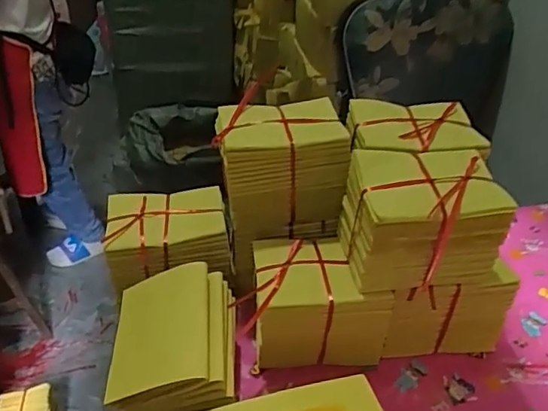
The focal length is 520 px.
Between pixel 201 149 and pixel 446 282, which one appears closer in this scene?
pixel 446 282

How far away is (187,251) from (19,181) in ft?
3.869

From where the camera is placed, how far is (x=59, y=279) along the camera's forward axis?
5.888 feet

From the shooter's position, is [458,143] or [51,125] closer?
[458,143]

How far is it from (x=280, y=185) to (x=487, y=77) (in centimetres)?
97.8

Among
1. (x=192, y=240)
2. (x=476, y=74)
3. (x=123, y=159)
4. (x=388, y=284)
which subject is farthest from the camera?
(x=123, y=159)

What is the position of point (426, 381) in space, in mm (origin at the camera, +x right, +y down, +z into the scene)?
(196, 226, 665)

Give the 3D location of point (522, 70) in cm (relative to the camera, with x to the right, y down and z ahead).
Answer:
(68.0, -37.0, 141.8)

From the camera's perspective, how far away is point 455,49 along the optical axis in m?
1.299

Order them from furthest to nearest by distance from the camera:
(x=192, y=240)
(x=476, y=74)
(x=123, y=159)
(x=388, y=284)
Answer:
(x=123, y=159) → (x=476, y=74) → (x=192, y=240) → (x=388, y=284)

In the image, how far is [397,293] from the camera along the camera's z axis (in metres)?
0.619

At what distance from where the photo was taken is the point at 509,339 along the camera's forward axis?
0.717 m

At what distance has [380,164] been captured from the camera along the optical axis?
0.595 metres

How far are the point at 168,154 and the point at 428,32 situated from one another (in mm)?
1142

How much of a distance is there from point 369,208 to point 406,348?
0.225 metres

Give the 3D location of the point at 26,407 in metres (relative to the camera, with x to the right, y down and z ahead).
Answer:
(-0.594, 0.485, 1.242)

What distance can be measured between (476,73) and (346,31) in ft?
1.328

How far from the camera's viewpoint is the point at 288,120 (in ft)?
2.183

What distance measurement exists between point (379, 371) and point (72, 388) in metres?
1.139

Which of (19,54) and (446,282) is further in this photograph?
(19,54)

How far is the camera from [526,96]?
1.514m

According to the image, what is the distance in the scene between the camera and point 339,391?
1.808ft

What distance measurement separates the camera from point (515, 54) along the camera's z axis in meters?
1.363
